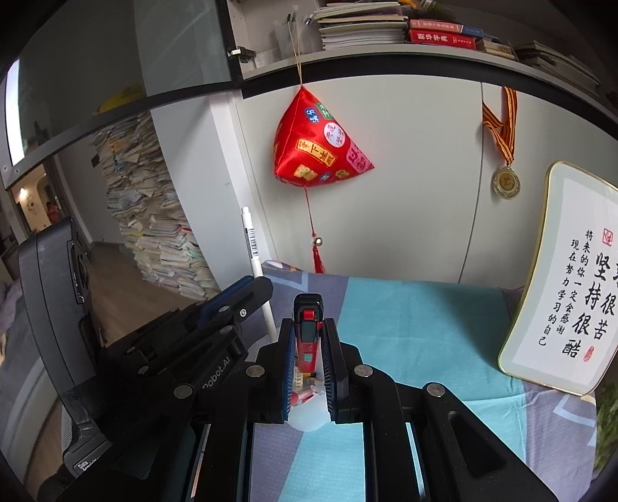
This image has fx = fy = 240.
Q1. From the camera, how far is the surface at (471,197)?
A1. around 39.3 cm

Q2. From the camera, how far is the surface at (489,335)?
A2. around 23.0 cm

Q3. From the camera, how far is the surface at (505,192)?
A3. around 33.7 cm

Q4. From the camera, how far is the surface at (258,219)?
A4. around 63.2 cm

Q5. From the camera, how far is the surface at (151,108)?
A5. around 26.6 cm

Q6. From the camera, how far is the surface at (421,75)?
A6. around 29.2 cm

